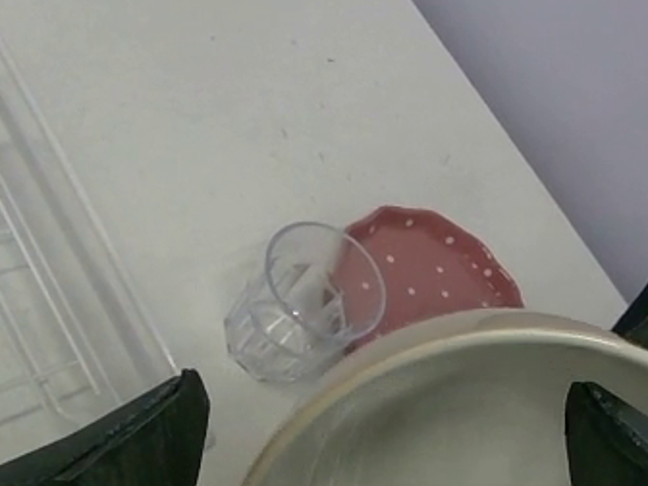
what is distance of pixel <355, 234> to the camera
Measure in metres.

~0.614 m

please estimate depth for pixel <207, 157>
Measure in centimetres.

~60.0 cm

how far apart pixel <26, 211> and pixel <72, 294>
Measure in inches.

~2.5 in

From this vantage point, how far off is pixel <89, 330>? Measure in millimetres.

~478 mm

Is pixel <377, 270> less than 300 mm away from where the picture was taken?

No

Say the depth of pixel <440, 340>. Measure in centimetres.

~14.0 cm

